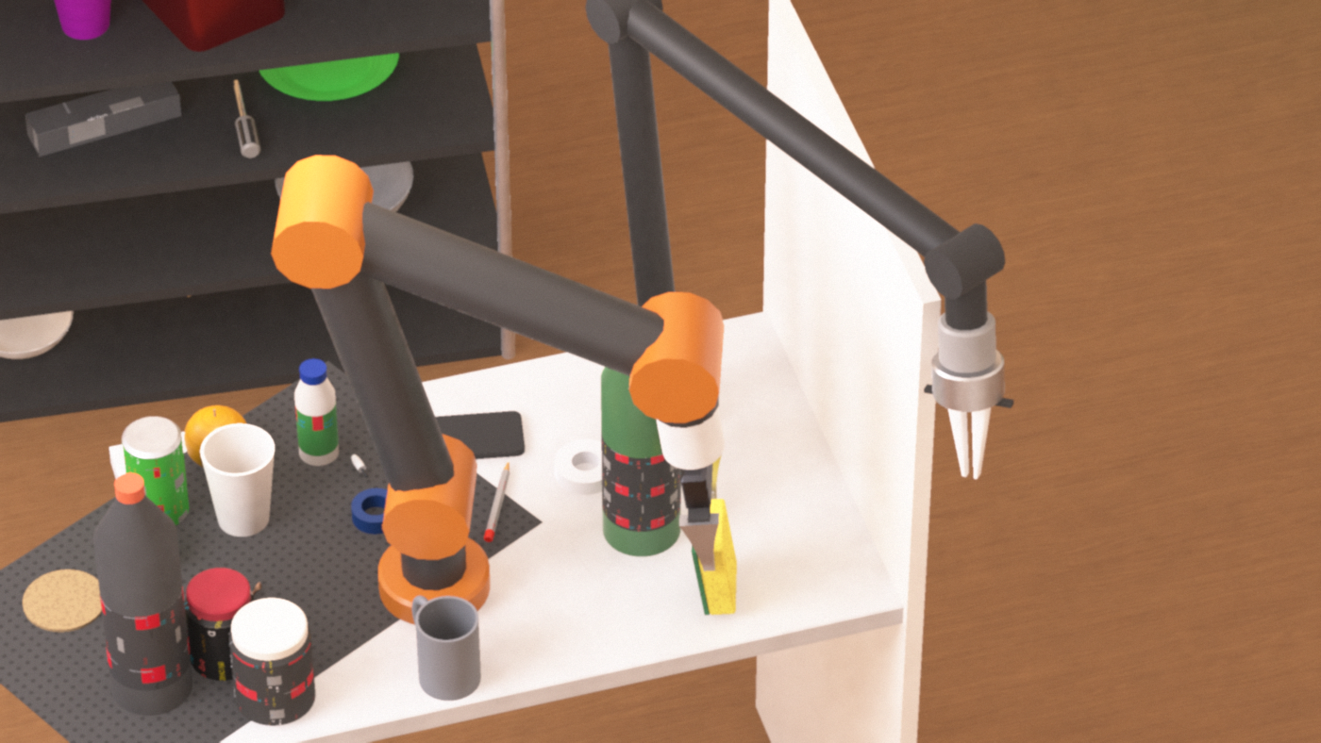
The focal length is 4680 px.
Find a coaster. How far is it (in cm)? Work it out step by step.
Pixel: (62, 601)
Edge pixels: (23, 605), (99, 596)
Size in pixels = sqrt((99 - 23)^2 + (605 - 596)^2) = 77 px
Real size: about 8.5 cm
Depth = focal length * real size / size in pixels = 4680 * 8.5 / 77 = 516.6 cm
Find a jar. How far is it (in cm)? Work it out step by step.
Pixel: (272, 662)
Edge pixels: (267, 598), (277, 725)
Size in pixels = sqrt((277 - 267)^2 + (725 - 598)^2) = 127 px
Real size: about 13.8 cm
Depth = focal length * real size / size in pixels = 4680 * 13.8 / 127 = 508.5 cm
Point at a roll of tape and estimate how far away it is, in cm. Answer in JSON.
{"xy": [365, 503], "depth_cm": 525.8}
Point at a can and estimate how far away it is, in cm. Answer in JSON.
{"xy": [158, 463], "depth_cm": 516.6}
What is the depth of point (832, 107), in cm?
505.6
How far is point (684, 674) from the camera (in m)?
6.038
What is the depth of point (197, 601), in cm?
501.3
